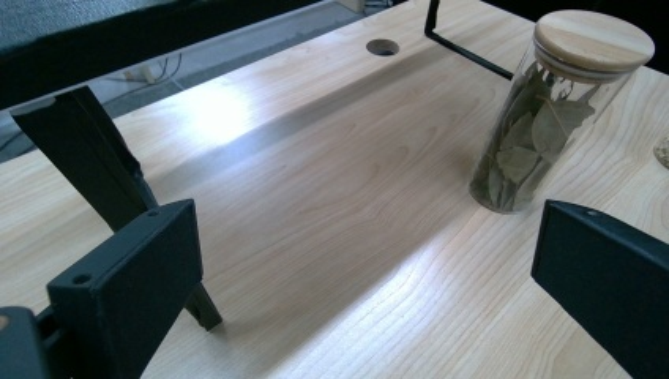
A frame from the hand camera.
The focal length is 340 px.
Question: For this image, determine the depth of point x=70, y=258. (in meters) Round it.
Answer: 0.30

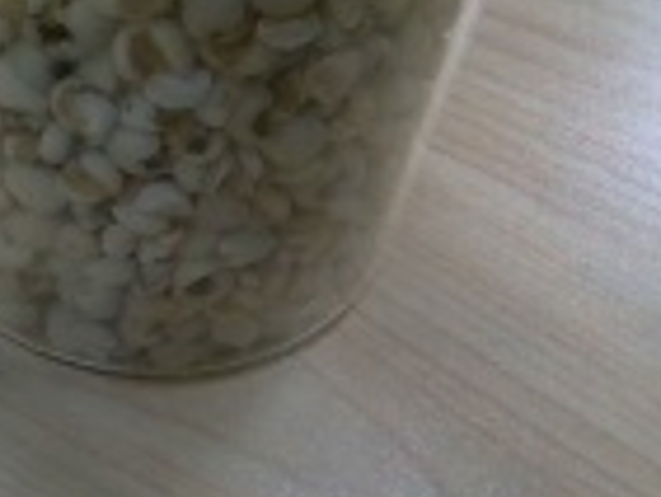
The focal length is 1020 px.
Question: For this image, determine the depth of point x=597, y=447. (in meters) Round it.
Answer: 0.15

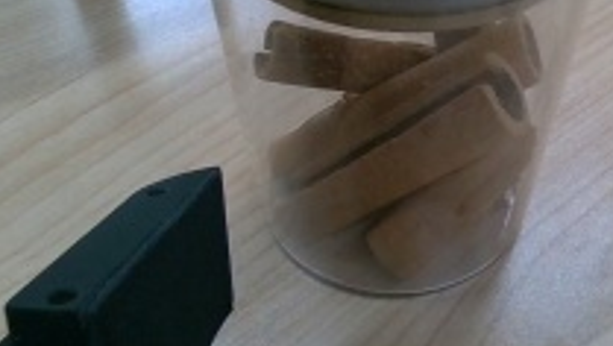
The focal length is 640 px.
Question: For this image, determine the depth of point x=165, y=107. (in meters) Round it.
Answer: 0.19

